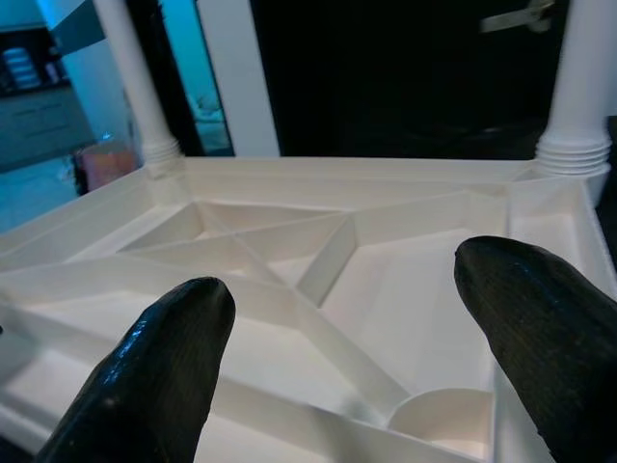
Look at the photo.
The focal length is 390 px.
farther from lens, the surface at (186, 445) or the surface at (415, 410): surface at (415, 410)
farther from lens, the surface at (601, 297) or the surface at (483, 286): surface at (483, 286)
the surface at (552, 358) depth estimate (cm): 6.7
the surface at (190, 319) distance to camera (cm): 8.0
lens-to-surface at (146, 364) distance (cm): 6.6
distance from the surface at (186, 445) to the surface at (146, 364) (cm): 1.8
